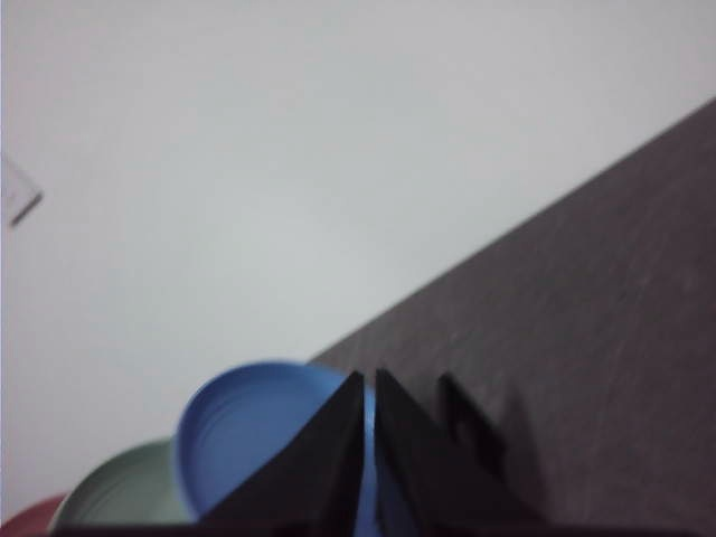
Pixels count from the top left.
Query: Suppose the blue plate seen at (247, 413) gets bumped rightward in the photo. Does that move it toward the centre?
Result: yes
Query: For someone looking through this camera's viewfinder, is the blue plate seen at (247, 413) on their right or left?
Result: left
